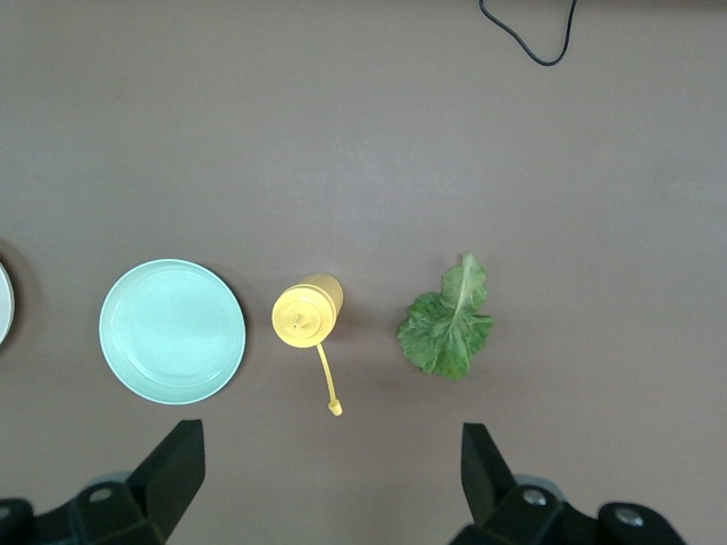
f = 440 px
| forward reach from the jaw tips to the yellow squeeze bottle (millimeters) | 267 |
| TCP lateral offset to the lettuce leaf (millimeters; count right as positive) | +124 |
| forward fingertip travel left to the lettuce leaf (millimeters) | 412 |
